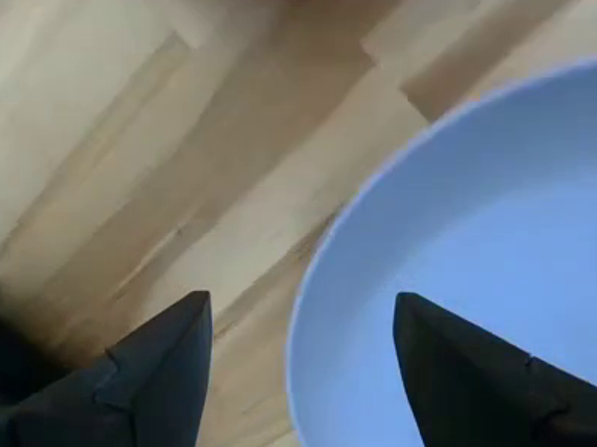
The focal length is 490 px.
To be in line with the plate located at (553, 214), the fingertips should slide 4.6 inches right.
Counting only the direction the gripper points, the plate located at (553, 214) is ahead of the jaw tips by 4.3 inches.
